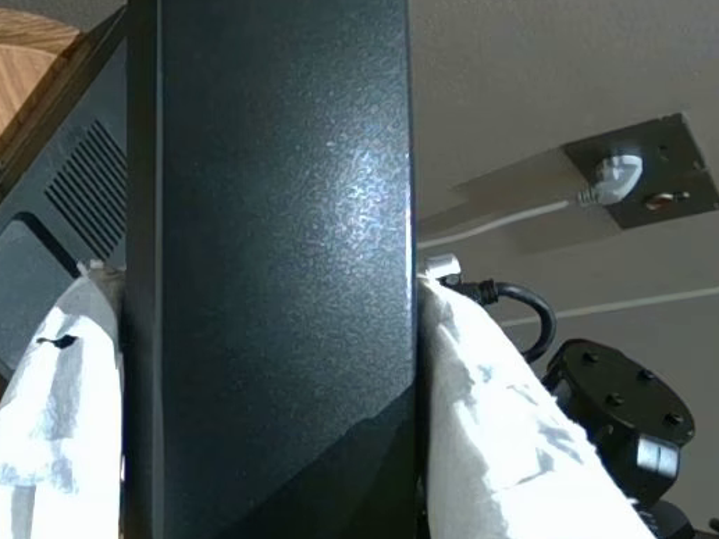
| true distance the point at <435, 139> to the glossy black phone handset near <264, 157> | 70.9 cm. |
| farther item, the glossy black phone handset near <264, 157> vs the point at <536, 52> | The point at <536, 52>. |
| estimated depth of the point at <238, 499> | 9.1 cm. |
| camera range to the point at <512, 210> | 93.4 cm. |
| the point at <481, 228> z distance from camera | 95.8 cm. |
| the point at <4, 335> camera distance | 37.4 cm. |
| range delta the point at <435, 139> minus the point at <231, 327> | 70.4 cm. |
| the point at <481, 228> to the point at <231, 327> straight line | 87.4 cm. |
